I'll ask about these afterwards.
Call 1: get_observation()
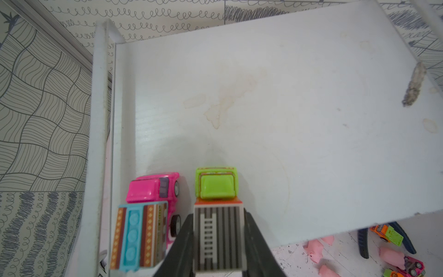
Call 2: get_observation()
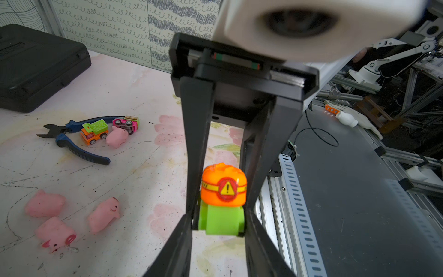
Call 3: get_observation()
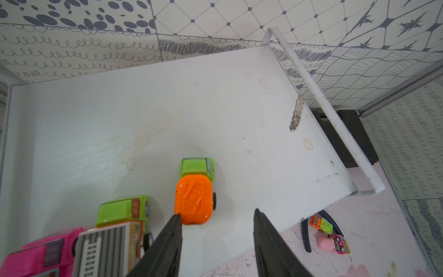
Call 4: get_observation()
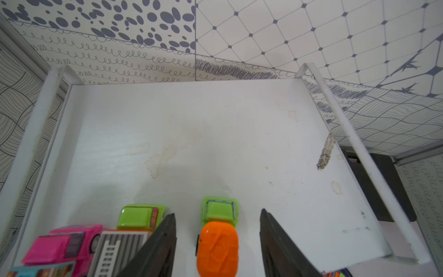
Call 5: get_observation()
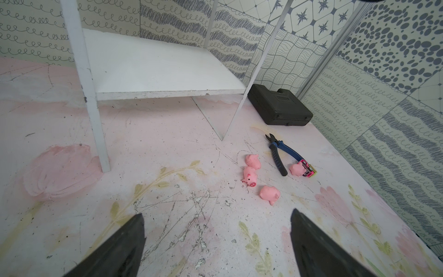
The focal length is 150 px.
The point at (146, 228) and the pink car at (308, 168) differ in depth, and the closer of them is the point at (146, 228).
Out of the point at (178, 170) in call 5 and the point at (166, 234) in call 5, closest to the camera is the point at (166, 234) in call 5.
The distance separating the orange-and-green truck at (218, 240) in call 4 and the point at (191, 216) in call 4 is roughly 4.1 cm.
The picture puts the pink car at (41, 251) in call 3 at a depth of 8.6 cm.
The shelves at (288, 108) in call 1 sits 13.7 cm from the camera.
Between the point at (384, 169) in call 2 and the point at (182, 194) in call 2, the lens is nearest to the point at (182, 194) in call 2.
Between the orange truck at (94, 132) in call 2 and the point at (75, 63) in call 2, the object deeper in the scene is the point at (75, 63) in call 2.
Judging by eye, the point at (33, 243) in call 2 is 22.0 cm from the camera.
